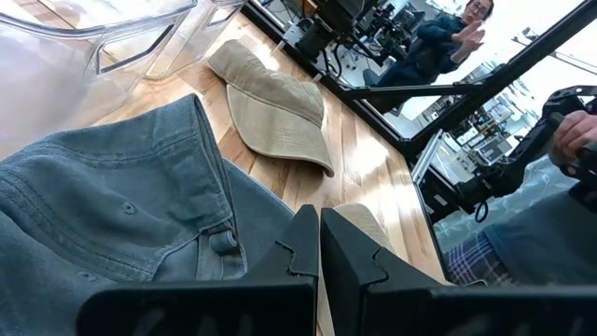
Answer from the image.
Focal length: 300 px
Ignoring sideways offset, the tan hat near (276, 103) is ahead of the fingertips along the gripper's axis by 33 centimeters.
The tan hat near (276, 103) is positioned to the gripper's left.
